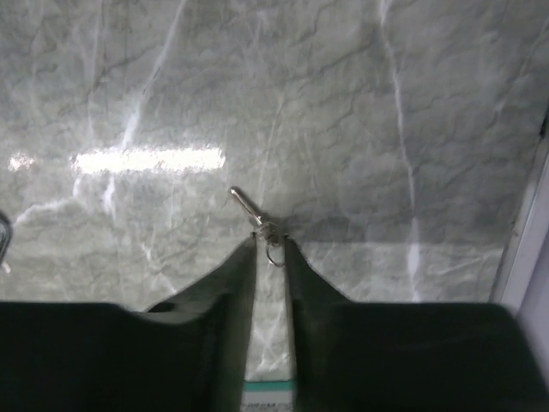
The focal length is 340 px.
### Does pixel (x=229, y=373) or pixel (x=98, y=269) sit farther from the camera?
Pixel (x=98, y=269).

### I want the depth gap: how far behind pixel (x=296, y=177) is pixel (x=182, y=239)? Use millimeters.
Around 23 mm.

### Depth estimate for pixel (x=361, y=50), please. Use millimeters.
Around 116 mm.

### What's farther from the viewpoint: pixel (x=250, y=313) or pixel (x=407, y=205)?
Pixel (x=407, y=205).

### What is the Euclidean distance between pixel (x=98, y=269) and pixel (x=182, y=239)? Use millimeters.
Around 57 mm.

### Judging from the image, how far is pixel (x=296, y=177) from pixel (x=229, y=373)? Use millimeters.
Around 85 mm.

